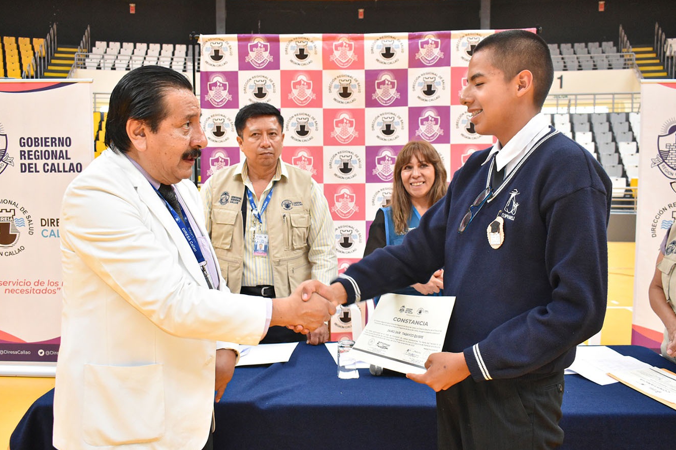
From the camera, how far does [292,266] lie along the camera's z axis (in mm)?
2932

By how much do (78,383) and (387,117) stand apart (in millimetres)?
3355

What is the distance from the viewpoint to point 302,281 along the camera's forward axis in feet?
9.84

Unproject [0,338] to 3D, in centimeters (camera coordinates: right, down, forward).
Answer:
(-251, 84, 363)

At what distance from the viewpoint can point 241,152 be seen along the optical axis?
4.12 m

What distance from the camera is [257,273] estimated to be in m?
2.89

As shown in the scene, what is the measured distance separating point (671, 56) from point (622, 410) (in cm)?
1623

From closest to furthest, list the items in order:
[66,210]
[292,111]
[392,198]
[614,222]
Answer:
[66,210]
[392,198]
[292,111]
[614,222]

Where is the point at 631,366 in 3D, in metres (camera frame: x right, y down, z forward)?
(1.22, 0.59, 2.04)

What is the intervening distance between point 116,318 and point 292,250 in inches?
67.3

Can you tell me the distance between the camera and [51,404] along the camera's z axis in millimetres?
1704

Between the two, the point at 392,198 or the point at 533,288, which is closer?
the point at 533,288

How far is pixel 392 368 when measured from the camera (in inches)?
53.2

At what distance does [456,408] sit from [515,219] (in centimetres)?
54

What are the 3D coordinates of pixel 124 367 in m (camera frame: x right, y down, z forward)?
(-0.54, 0.36, 1.24)

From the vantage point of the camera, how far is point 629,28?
16.0 meters

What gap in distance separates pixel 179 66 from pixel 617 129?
12.5m

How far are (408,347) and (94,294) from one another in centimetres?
85

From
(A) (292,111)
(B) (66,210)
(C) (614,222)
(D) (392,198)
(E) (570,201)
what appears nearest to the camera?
(E) (570,201)

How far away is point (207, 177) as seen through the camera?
166 inches

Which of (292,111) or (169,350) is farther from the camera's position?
(292,111)

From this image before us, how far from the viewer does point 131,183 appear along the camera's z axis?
52.9 inches

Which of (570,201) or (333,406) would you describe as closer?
(570,201)
